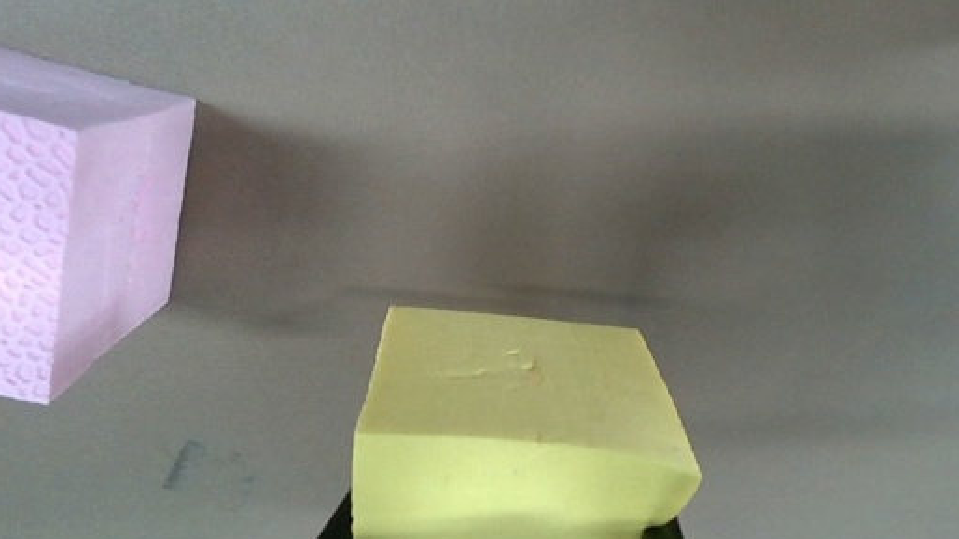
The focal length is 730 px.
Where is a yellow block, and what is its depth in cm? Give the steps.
Pixel: (519, 452)
Edges: (353, 502), (645, 526)
Size in the image = √((645 − 353)² + (526 − 502)²) = 293 px
True size ≈ 5.1 cm
Depth = focal length × true size ÷ size in the image = 730 × 5.1 ÷ 293 = 12.7 cm
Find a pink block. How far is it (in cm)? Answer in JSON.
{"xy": [68, 155], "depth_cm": 13.4}
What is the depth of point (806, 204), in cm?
22.0
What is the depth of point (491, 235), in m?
0.213
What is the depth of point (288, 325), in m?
0.215
